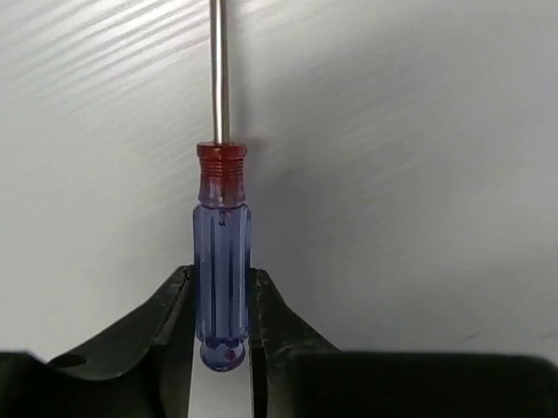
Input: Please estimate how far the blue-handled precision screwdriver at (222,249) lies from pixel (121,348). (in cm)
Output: Around 5.7 cm.
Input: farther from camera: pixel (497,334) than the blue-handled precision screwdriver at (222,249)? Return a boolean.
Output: True
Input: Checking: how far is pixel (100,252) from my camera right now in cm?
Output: Around 15.5 cm.
